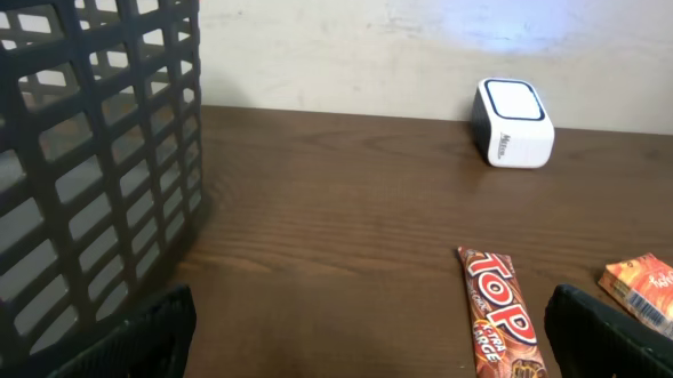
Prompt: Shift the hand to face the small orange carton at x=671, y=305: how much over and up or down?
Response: 232 millimeters right / 142 millimeters down

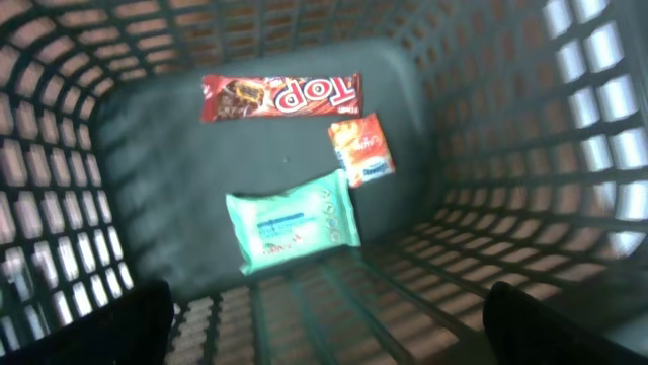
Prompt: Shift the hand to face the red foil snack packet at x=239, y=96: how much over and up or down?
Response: 92 millimeters left / 1 millimeter up

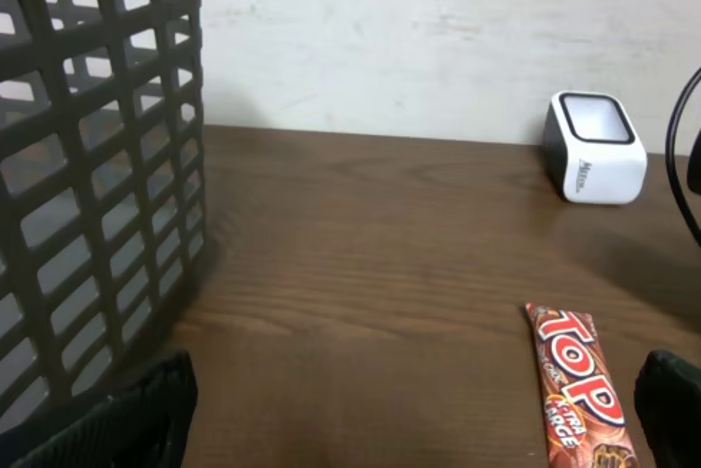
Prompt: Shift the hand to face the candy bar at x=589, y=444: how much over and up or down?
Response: 96 millimeters right / 151 millimeters down

